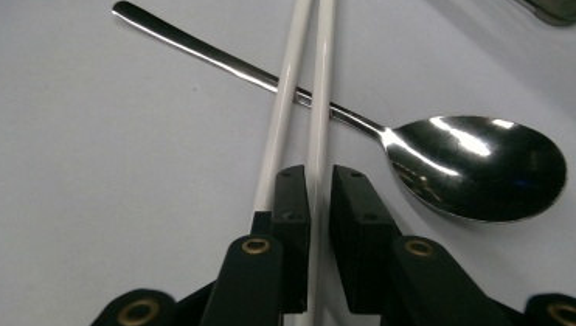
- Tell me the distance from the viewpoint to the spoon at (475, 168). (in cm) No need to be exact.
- The spoon at (475, 168) sits about 10 centimeters away.
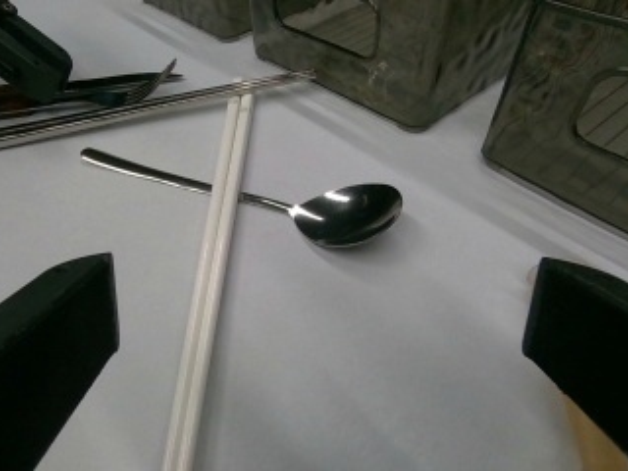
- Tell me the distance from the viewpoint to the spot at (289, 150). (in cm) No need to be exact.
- The spot at (289, 150) sits about 24 centimeters away.
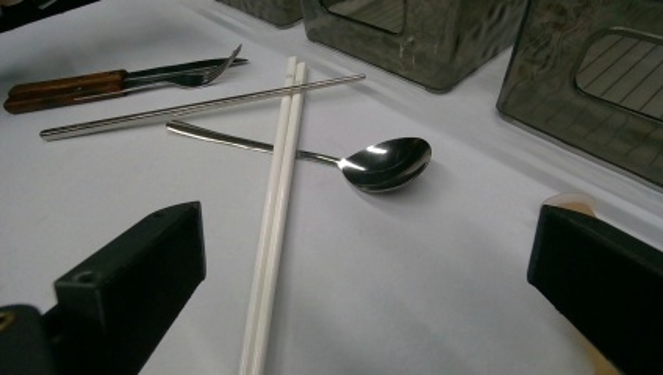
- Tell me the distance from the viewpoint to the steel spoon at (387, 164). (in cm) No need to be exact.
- The steel spoon at (387, 164) sits about 17 centimeters away.
